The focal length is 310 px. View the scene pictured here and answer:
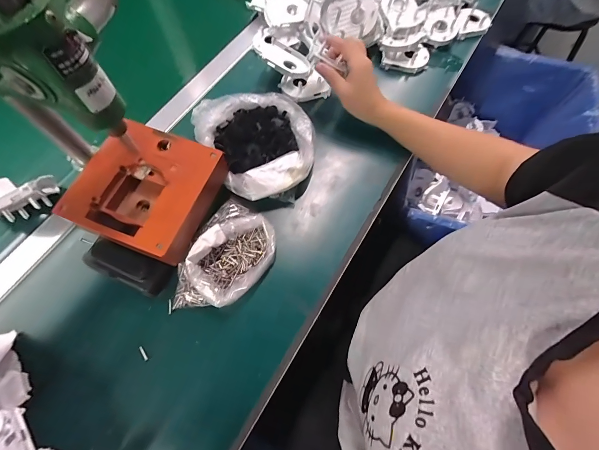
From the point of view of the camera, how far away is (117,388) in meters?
0.337

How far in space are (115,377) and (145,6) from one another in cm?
100.1

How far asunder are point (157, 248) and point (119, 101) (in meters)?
0.153

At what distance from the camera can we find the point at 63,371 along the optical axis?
338 millimetres

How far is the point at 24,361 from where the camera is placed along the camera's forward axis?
34.7 centimetres

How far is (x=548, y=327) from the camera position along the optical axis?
7.98 inches

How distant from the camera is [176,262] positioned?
382mm

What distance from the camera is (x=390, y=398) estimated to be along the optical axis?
253 mm

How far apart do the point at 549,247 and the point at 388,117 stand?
27.6 centimetres

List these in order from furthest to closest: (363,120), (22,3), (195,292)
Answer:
(363,120), (195,292), (22,3)

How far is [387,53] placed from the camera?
522 mm

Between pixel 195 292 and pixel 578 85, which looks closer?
pixel 195 292

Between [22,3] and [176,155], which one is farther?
[176,155]

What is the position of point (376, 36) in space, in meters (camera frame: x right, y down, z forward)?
(0.132, -0.321, 0.520)

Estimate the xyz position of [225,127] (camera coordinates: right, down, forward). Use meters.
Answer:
(-0.112, -0.147, 0.461)

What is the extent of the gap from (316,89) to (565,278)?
16.98 inches

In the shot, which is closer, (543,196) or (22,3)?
(22,3)

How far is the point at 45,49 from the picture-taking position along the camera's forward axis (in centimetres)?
21.2

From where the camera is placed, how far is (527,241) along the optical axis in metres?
0.248

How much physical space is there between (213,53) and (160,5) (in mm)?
189

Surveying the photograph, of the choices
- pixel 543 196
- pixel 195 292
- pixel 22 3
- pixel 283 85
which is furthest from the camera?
pixel 283 85

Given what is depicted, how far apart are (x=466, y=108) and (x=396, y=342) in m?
0.762

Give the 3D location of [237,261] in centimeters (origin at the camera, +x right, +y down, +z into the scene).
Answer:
(-8.3, 4.8, 40.4)
